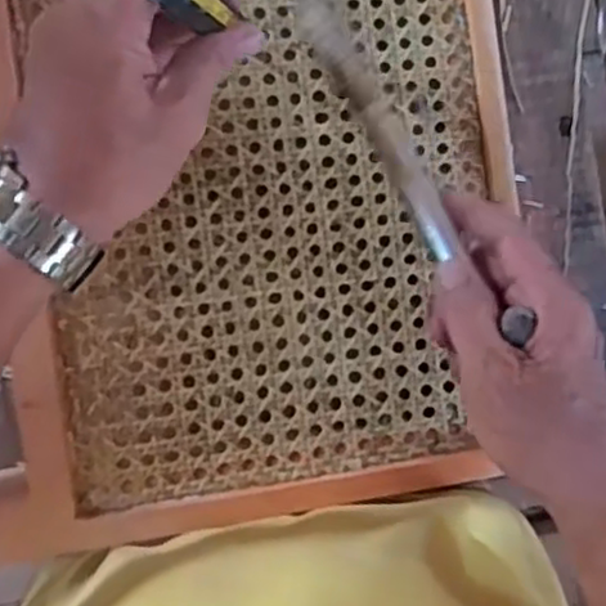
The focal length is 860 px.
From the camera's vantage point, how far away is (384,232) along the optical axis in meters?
0.53

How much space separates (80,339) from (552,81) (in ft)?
1.10

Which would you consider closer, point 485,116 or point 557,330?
point 557,330

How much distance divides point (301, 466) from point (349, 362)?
0.07 metres

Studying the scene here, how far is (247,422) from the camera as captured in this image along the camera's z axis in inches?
20.96

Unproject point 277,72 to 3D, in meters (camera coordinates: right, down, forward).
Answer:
(-0.015, -0.139, 0.516)

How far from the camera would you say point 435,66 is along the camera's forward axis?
52.1cm

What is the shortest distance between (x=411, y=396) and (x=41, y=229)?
0.862 ft

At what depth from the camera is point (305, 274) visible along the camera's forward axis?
0.53 m

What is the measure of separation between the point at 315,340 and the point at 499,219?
16.3 centimetres

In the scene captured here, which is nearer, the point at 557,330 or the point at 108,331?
the point at 557,330

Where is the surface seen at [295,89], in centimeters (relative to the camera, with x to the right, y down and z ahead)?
(-0.4, -12.9, 51.8)

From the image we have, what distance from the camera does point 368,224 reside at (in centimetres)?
52.7

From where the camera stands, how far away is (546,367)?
362 mm

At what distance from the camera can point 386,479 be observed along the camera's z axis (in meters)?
0.54

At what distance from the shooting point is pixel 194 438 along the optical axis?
53.0 cm

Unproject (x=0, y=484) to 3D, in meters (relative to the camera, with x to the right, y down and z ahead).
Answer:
(-0.170, 0.102, 0.520)

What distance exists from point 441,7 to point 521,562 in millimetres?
360

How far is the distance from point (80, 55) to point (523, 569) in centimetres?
41.2

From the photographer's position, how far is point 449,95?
0.52 metres
